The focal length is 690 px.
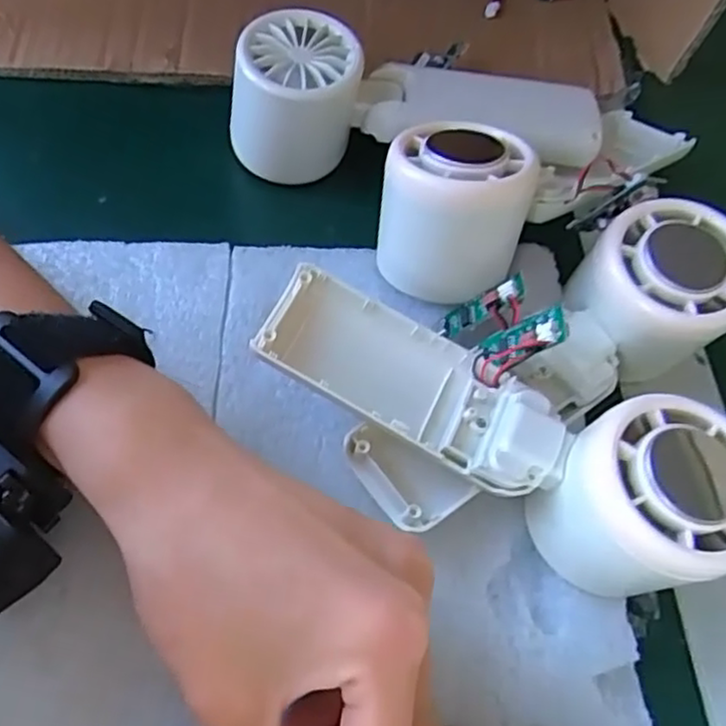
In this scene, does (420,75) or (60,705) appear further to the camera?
(420,75)

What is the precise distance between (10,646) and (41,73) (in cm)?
27.6

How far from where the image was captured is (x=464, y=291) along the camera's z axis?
0.933ft

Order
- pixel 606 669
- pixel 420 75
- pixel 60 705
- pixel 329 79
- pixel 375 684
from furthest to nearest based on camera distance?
pixel 420 75 > pixel 329 79 > pixel 606 669 > pixel 60 705 > pixel 375 684

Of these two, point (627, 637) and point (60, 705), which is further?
point (627, 637)

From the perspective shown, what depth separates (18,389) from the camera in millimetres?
189

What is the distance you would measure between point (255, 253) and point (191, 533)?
0.516ft

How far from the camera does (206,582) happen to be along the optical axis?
0.17 metres

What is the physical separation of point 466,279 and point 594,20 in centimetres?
21.6

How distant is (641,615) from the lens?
0.880ft

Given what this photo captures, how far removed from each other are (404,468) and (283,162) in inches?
6.01

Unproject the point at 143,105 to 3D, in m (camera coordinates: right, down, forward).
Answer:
(-0.115, -0.133, 0.347)

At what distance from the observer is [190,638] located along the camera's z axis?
174 millimetres

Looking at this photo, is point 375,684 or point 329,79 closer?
point 375,684

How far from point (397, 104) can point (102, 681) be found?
259mm

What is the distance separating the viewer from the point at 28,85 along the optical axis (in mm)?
338

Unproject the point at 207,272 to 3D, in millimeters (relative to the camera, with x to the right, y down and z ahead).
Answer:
(-68, -39, 293)

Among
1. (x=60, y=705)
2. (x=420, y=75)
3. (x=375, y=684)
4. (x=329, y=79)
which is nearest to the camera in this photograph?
(x=375, y=684)

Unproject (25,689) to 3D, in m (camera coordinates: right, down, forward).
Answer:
(-0.111, 0.107, 0.213)

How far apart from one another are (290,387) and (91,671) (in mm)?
124

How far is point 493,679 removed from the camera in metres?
0.24

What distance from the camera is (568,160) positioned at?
0.33 meters

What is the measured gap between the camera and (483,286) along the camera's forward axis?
11.20 inches
